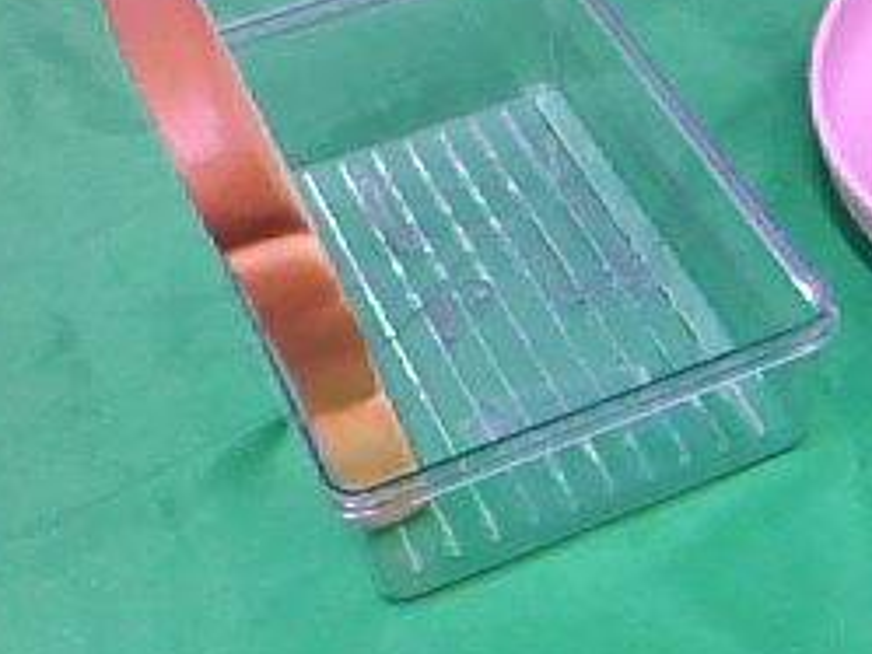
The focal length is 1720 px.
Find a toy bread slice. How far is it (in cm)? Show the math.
Location: (239, 180)
Endpoints: (209, 226), (293, 184)
Apparent span = √((293 − 209)² + (226 − 184)²) = 94 px
Actual span ≈ 2.0 cm
Distance from the camera = focal length × actual span / apparent span = 1720 × 2.0 / 94 = 36.6 cm
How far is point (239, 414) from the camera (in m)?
0.480
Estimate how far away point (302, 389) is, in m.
0.405
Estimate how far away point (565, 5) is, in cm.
51.9
